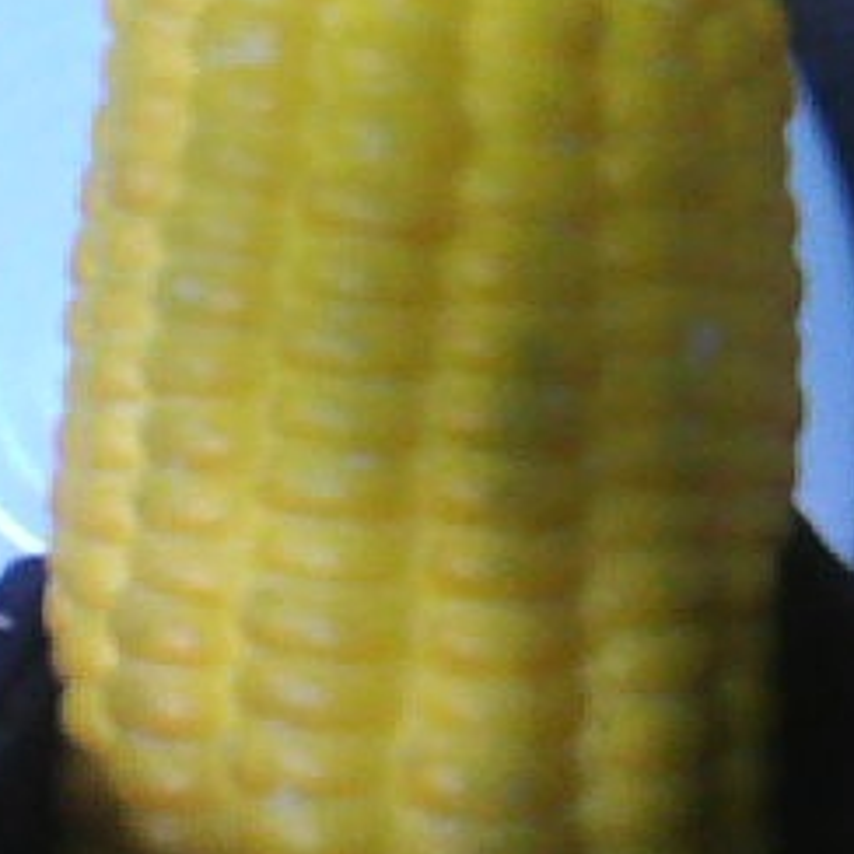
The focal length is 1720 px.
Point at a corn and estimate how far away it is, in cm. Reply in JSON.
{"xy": [421, 498], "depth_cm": 8.6}
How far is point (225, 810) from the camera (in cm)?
8.5
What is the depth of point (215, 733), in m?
0.089
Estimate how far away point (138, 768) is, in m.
0.088
